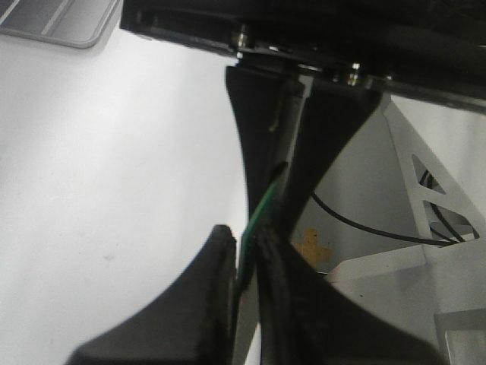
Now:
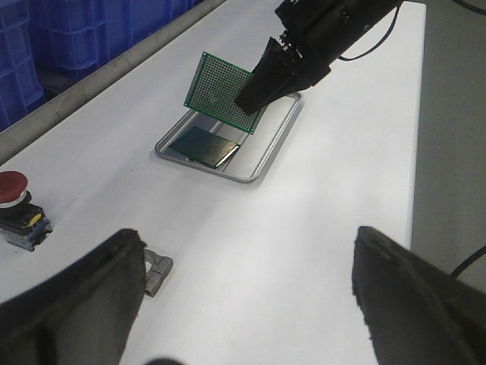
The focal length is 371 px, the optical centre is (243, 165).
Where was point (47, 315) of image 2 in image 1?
on the gripper
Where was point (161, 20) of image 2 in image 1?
out of view
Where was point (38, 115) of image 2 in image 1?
out of view
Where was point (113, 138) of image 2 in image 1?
out of view
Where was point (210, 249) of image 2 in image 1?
[43, 134]
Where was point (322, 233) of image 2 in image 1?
[182, 98]
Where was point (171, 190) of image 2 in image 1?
out of view
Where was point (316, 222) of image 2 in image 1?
[175, 87]
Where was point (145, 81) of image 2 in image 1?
out of view
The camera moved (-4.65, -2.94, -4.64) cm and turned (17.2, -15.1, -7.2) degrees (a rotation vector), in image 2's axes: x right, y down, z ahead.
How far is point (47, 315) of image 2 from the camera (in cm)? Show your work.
Match in image 1: it moves with the camera, so can't triangulate
Estimated depth ≈ 6.6 cm
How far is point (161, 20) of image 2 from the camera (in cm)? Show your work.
Match in image 1: out of view, so can't triangulate
Estimated depth ≈ 73.0 cm
